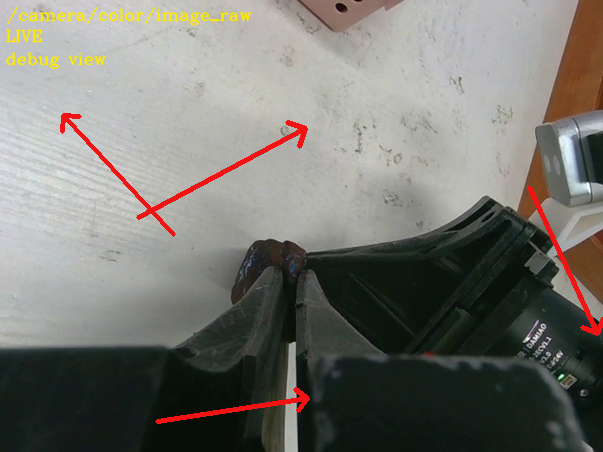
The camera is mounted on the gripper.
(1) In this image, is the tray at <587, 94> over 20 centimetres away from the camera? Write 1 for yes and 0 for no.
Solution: 1
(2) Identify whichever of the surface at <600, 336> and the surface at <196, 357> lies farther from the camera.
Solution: surface at <600, 336>
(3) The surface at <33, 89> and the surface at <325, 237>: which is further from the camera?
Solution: surface at <325, 237>
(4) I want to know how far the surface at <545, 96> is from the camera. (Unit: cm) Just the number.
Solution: 43.5
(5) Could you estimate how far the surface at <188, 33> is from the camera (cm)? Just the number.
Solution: 23.2
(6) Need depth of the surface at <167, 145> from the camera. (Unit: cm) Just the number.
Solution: 22.3
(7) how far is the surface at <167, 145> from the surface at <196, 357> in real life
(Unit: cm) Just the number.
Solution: 17.5
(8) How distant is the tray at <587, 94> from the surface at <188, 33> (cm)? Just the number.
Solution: 39.1
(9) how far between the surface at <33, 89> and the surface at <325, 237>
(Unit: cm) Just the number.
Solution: 18.0
